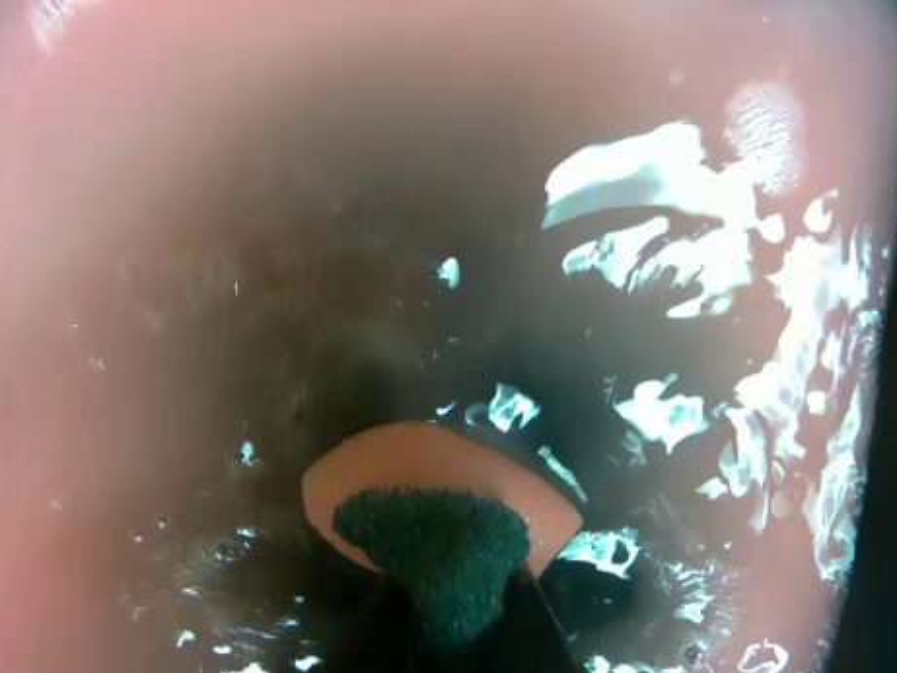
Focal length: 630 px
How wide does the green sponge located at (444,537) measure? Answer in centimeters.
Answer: 2.0cm
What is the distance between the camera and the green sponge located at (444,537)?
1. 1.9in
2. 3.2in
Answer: 2. 3.2in
